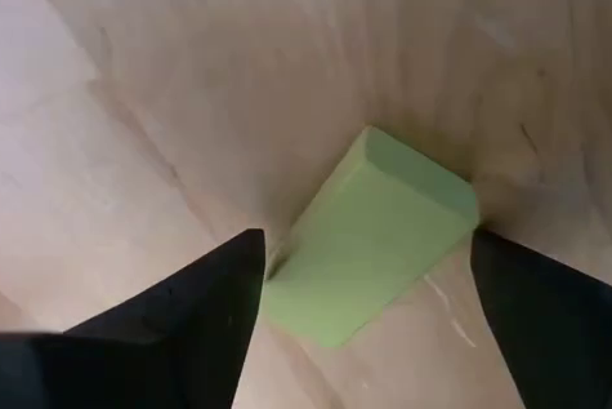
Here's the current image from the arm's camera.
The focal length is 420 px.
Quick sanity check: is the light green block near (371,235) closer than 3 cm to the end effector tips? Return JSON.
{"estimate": true}

